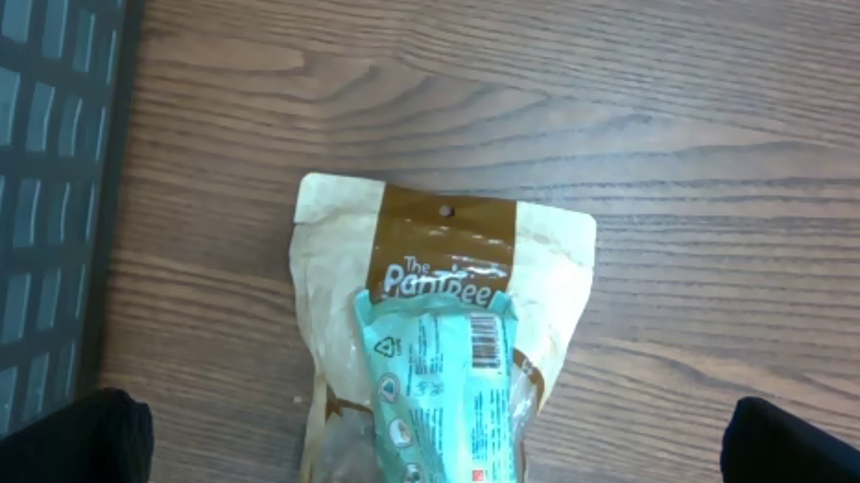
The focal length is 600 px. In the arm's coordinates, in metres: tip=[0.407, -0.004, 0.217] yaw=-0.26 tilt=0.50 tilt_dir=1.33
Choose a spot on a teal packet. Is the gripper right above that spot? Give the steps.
Teal packet: at (438, 341)
Going straight down, the gripper lands at: (430, 302)
Gap right in the picture ≈ 0.004 m
Gap up in the picture ≈ -0.016 m
Picture right, in the arm's axes = (cos(yaw), sin(yaw)) = (cos(-0.26), sin(-0.26)) = (0.966, -0.257)
Picture up, in the arm's axes = (-sin(yaw), cos(yaw)) = (0.257, 0.966)
Move = gap right * picture right + gap up * picture up = 0.004 * (0.966, -0.257) + (-0.016) * (0.257, 0.966) = (0.000, -0.016) m
New position = tip + move = (0.407, -0.004) + (0.000, -0.016) = (0.407, -0.020) m
Distance to move = sqrt(0.000^2 + (-0.016)^2) = 0.016 m
Lined up (within 0.02 m)? 0.016 < 0.02, so yes
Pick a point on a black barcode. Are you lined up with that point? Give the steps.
Black barcode: at (484, 321)
Going straight down, the gripper lands at: (430, 302)
Gap right in the picture ≈ 0.025 m
Gap up in the picture ≈ -0.009 m
Picture right, in the arm's axes = (cos(yaw), sin(yaw)) = (cos(-0.26), sin(-0.26)) = (0.966, -0.257)
Picture up, in the arm's axes = (-sin(yaw), cos(yaw)) = (0.257, 0.966)
Move = gap right * picture right + gap up * picture up = 0.025 * (0.966, -0.257) + (-0.009) * (0.257, 0.966) = (0.022, -0.015) m
New position = tip + move = (0.407, -0.004) + (0.022, -0.015) = (0.429, -0.019) m
Distance to move = sqrt(0.022^2 + (-0.015)^2) = 0.027 m
Lined up (within 0.02 m)? 0.027 >= 0.02, so no
